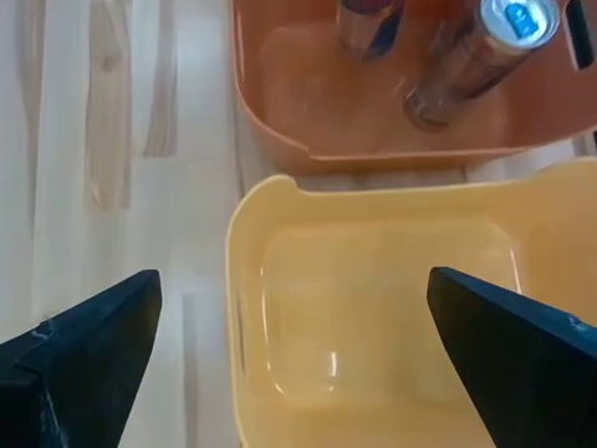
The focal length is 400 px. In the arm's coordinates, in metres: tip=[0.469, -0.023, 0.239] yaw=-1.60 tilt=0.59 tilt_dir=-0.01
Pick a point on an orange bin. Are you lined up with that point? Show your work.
Orange bin: pixel (417, 204)
Where the gripper would land: (282, 310)
Offset right in the picture ≈ 0.110 m
Offset up in the picture ≈ 0.083 m
Picture right, in the arm's axes = (cos(yaw), sin(yaw)) = (cos(-1.60), sin(-1.60)) = (-0.029, -1.000)
Picture up, in the arm's axes = (-sin(yaw), cos(yaw)) = (1.000, -0.029)
Move = offset right × picture right + offset up × picture up = 0.110 × (-0.029, -1.000) + 0.083 × (1.000, -0.029) = (0.080, -0.112) m
New position = tip + move = (0.469, -0.023) + (0.080, -0.112) = (0.549, -0.135) m
Length of the move = √(0.080² + (-0.112)²) = 0.138 m
Lined up (within 0.02 m)? 0.138 ≥ 0.02, so no
